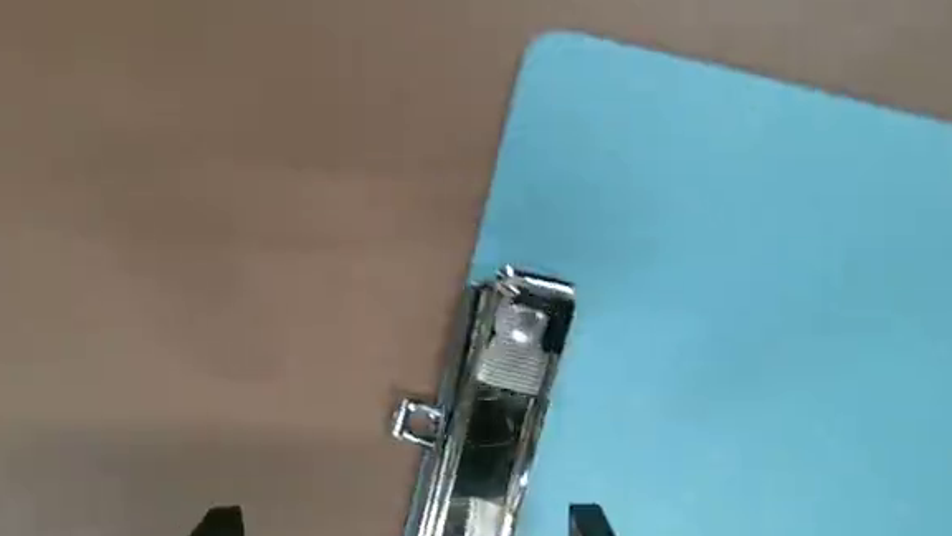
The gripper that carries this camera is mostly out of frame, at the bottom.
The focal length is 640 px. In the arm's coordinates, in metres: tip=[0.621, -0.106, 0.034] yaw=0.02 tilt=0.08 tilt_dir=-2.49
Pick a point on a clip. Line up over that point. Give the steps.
Clip: pixel (495, 440)
Where the gripper would land: (421, 473)
Gap right in the image ≈ 0.020 m
Gap up in the image ≈ 0.011 m
Image right, in the arm's axes = (cos(yaw), sin(yaw)) = (cos(0.02), sin(0.02)) = (1.000, 0.020)
Image up, in the arm's axes = (-sin(yaw), cos(yaw)) = (-0.020, 1.000)
Move = gap right * image right + gap up * image up = 0.020 * (1.000, 0.020) + 0.011 * (-0.020, 1.000) = (0.020, 0.011) m
New position = tip + move = (0.621, -0.106) + (0.020, 0.011) = (0.641, -0.095) m
Distance to move = sqrt(0.020^2 + 0.011^2) = 0.023 m
Already lined up (within 0.02 m)? 0.023 >= 0.02, so no
